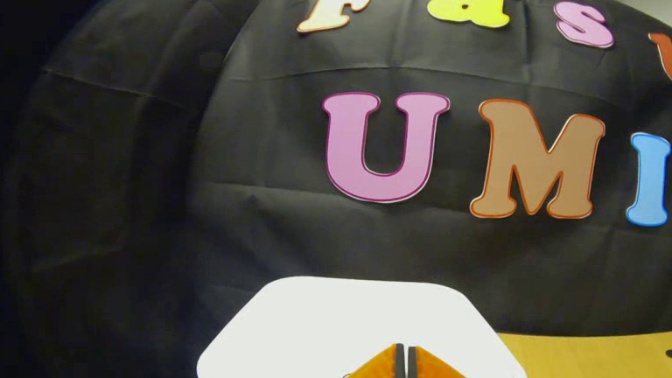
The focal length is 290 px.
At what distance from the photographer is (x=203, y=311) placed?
81.0cm

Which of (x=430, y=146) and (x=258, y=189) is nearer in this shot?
(x=430, y=146)

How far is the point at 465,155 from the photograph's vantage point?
0.555 meters

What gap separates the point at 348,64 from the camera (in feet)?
2.178

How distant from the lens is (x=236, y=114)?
31.07 inches

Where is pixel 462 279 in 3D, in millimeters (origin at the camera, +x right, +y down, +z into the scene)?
(291, 242, 567)

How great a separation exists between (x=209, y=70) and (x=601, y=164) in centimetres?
113.1

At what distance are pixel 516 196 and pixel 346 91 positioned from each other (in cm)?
49.8

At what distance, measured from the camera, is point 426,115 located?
1.913 ft

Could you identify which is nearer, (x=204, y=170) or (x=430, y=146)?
(x=430, y=146)

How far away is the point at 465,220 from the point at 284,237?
46.8 centimetres

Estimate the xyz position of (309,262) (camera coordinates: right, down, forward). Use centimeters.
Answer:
(-7.8, 21.8, 72.1)

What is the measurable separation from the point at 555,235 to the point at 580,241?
74 mm

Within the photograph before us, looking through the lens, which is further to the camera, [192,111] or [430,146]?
[192,111]

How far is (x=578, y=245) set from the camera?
0.440 m

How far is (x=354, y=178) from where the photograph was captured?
65.9 cm

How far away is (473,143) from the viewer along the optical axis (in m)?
0.546
